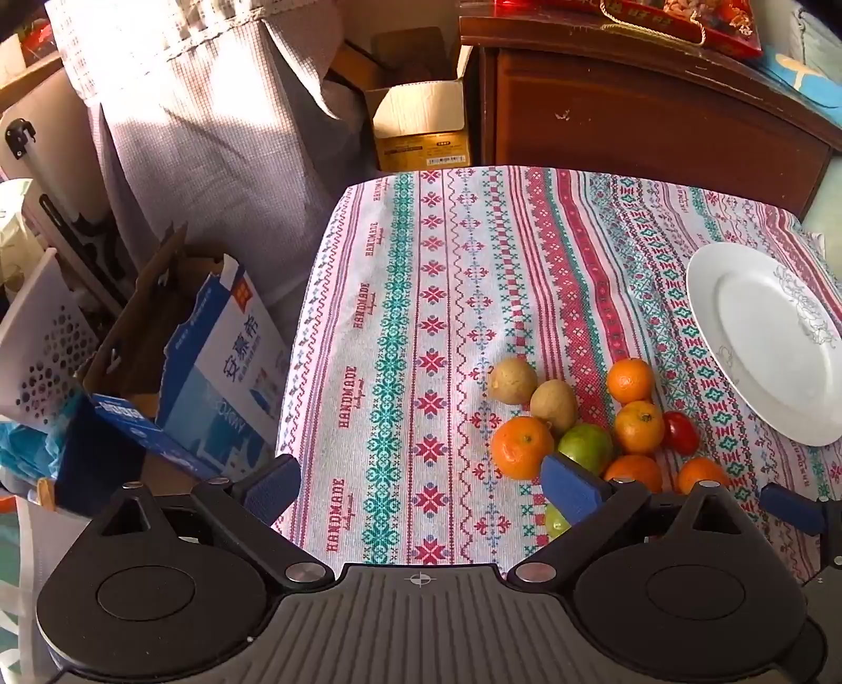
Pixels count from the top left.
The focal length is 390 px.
Test: the small brown fruit seen at x=513, y=381 width greater than 10 mm?

yes

